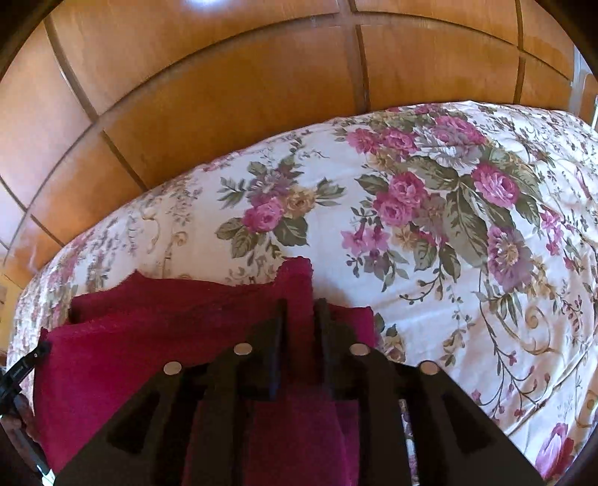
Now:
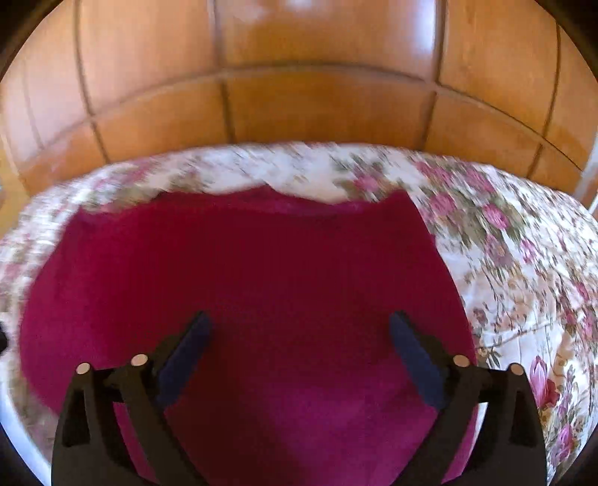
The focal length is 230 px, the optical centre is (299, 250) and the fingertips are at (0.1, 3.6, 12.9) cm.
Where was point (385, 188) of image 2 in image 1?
[294, 208]
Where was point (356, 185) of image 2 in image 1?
[249, 220]
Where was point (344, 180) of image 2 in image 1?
[233, 219]
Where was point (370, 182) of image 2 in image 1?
[270, 206]
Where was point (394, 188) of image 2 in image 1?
[309, 201]
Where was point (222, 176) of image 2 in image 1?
[116, 257]
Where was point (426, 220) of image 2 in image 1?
[367, 253]
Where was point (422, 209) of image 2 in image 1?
[360, 231]
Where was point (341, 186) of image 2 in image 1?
[228, 236]
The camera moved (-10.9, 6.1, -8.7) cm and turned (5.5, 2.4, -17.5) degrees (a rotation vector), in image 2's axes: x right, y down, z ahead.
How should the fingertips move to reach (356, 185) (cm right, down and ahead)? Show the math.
Match in image 1: (249, 220)
Lens distortion: small
With the camera's turn undone = (249, 220) rotated by (-5.5, -2.4, 17.5) degrees = (248, 227)
Shift in x = 248 - 356 = -108 px
Pixels from centre = 248 - 299 = -51 px
Depth = (focal length · move right - pixels from centre · move ahead) / shift = (230 · (-10.9) - (-51) · (-8.7)) / (-108) = (-2507 - 443.7) / (-108) = -2950.7 / (-108) = 27.3 cm
Right of the camera ≈ 7.1 cm
Down from the camera ≈ -8.1 cm
Offset = (right, down, depth) - fingertips = (7.1, -8.1, 27.3) - (0.1, 3.6, 12.9) = (7.0, -11.7, 14.4) cm
Between the fingers? no
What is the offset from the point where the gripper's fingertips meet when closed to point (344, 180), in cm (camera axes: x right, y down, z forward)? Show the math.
Match in image 1: (233, 219)
Lens distortion: small
With the camera's turn undone = (233, 219) rotated by (-5.5, -2.4, 17.5) degrees = (233, 221)
Shift in x = 233 - 344 = -111 px
Pixels from centre = 233 - 299 = -66 px
Depth = (focal length · move right - pixels from centre · move ahead) / shift = (230 · (-10.9) - (-66) · (-8.7)) / (-111) = (-2507 - 574.2) / (-111) = -3081.2 / (-111) = 27.8 cm
Right of the camera ≈ 5.6 cm
Down from the camera ≈ -8.8 cm
Offset = (right, down, depth) - fingertips = (5.6, -8.8, 27.8) - (0.1, 3.6, 12.9) = (5.5, -12.4, 14.9) cm
Between the fingers? no
